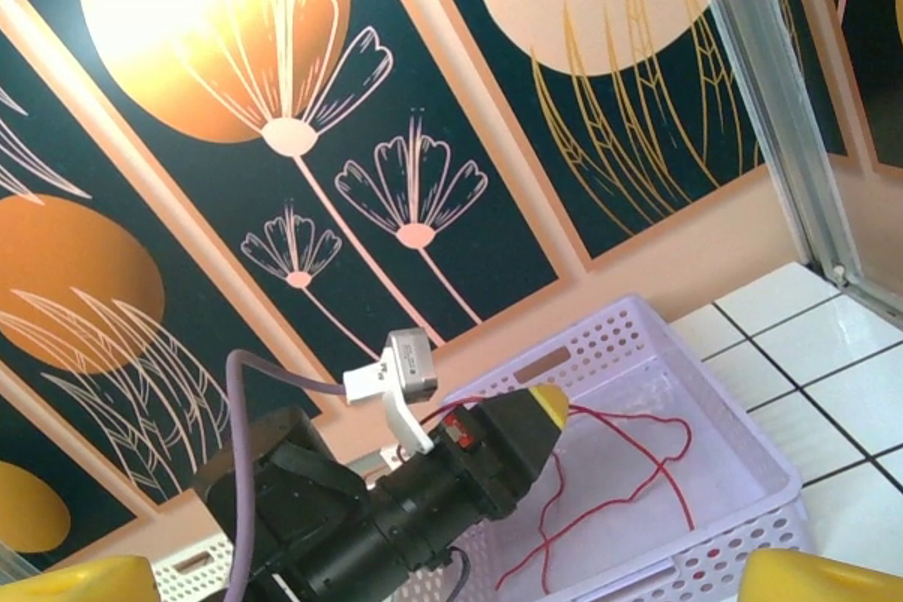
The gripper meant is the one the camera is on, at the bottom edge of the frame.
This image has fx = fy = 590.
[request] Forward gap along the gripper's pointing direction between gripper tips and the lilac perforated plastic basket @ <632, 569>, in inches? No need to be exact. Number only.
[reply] 8
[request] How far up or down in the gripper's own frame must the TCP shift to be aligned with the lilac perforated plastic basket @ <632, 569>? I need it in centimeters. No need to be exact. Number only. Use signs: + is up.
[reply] -21
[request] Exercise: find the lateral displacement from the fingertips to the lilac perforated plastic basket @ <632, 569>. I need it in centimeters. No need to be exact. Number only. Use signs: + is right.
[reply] +12
